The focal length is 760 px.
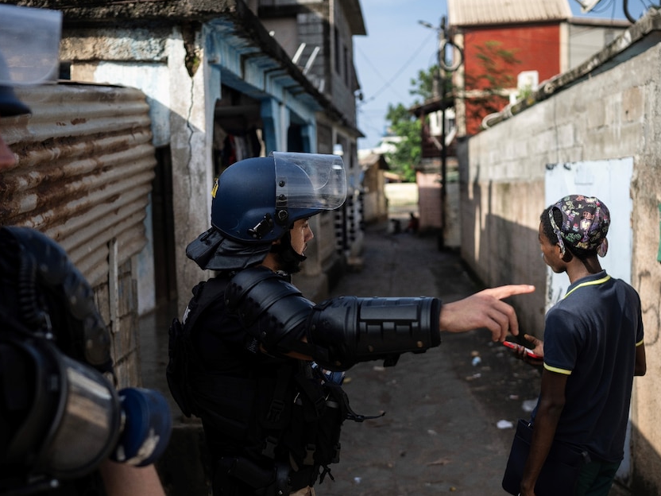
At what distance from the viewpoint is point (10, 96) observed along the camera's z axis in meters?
1.42

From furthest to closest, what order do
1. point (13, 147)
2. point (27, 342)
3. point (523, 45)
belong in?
point (523, 45) → point (13, 147) → point (27, 342)

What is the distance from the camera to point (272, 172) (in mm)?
2612

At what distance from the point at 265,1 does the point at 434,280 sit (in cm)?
712

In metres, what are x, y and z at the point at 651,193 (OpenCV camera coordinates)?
(1.85, -0.31, 4.47)

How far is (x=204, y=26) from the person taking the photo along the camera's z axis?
4.99m

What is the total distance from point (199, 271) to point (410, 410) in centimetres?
243

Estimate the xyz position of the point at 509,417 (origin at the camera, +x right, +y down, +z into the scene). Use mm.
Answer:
(1459, 1386, 6267)

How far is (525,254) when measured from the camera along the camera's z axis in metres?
8.93

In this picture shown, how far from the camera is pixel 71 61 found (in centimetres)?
504

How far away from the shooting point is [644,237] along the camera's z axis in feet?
15.1

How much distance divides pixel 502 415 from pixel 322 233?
7.37 meters

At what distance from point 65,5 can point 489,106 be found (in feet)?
60.8

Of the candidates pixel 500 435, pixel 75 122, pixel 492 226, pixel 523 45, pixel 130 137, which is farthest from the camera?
pixel 523 45

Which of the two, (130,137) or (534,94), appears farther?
(534,94)

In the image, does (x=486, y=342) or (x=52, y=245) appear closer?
(x=52, y=245)

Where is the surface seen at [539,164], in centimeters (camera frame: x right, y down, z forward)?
(224, -90, 828)

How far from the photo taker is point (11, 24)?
4.87 feet

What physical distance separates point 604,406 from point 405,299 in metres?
1.34

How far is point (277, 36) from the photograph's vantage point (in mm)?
16690

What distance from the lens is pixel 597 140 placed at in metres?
5.77

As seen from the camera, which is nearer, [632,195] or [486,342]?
[632,195]

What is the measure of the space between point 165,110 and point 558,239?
9.90 ft
